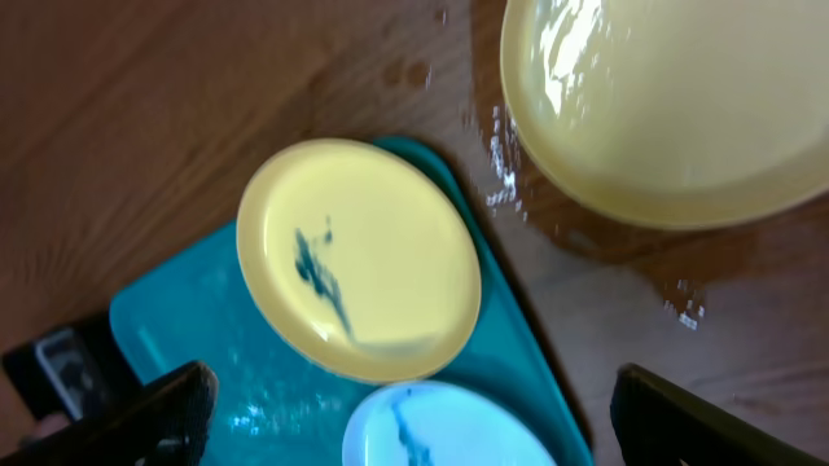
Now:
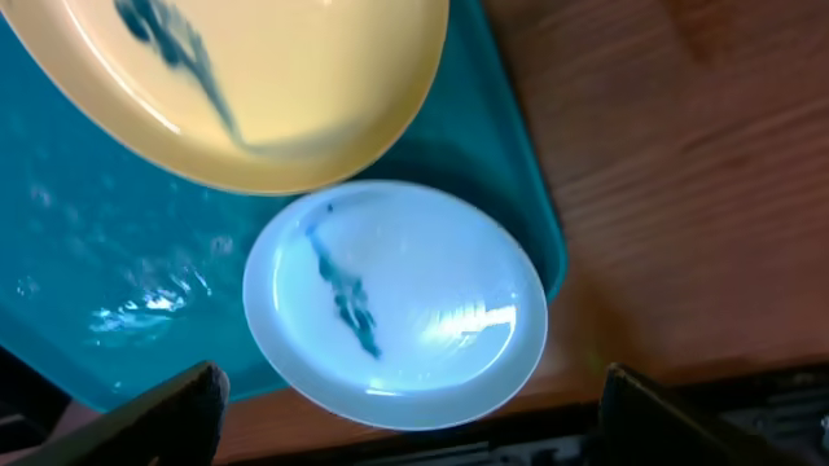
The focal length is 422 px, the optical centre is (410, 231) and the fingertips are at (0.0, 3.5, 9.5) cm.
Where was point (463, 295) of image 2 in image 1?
out of view
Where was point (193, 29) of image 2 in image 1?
[334, 277]
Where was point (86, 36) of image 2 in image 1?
[277, 277]
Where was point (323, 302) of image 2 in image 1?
[400, 461]
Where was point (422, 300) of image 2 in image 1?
out of view
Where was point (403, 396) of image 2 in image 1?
out of view
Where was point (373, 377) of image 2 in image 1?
out of view
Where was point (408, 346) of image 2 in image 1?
out of view
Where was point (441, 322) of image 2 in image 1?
out of view
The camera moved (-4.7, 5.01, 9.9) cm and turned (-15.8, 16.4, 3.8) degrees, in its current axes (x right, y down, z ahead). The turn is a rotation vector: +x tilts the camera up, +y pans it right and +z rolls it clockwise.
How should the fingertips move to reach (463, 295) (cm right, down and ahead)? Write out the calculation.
Same point in image 1: out of view, so can't triangulate
Estimated depth ~ 26.2 cm
Right of the camera = (x - centre x) * depth / focal length = (463 - 410) * 26.2 / 422 = 3.3 cm
Down from the camera = (y - centre y) * depth / focal length = (295 - 231) * 26.2 / 422 = 4.0 cm
From the fingertips = (right, down, depth) - fingertips = (3.3, 4.0, 26.2) - (0.0, 3.5, 9.5) = (3.3, 0.5, 16.7) cm
Between the fingers? no
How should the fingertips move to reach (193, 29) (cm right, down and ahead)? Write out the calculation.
Same point in image 1: (334, 277)
Lens distortion: small
Corrected for the turn = (334, 277) rotated by (15.8, -16.4, -3.8) degrees = (197, 168)
Shift in y = 168 - 29 = 139 px
Pixels from centre = 168 - 231 = -63 px
Depth = (focal length * move down - pixels from centre * move ahead) / shift = (422 * 5.01 - (-63) * 9.9) / 139 = (2114.22 - (-623.7)) / 139 = 2737.92 / 139 = 19.7 cm
Right of the camera ~ -10.3 cm
Down from the camera ~ -9.5 cm
From the fingertips = (right, down, depth) - fingertips = (-10.3, -9.5, 19.7) - (0.0, 3.5, 9.5) = (-10.3, -13.0, 10.2) cm
Between the fingers? no
